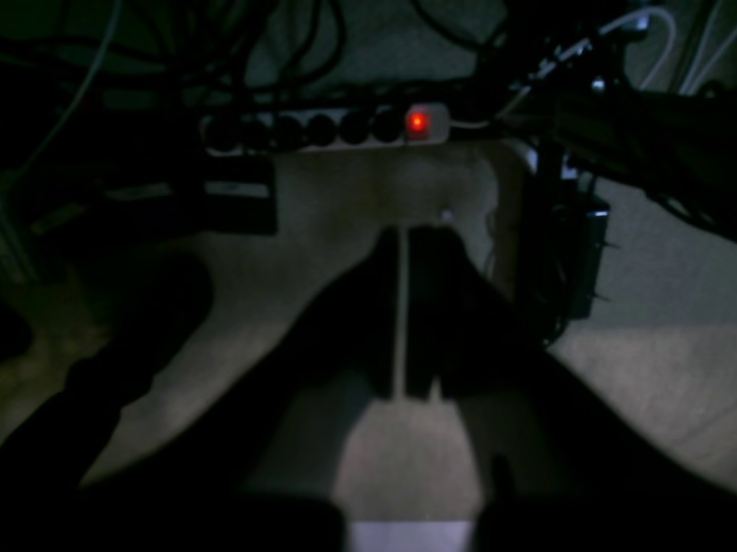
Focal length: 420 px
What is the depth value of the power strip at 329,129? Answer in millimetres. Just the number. 514
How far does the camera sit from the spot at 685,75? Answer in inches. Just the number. 20.5
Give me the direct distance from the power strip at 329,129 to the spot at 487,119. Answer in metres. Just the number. 0.197
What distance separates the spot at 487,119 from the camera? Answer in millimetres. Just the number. 516
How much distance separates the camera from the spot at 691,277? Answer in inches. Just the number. 25.9
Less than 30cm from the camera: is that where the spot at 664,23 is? no
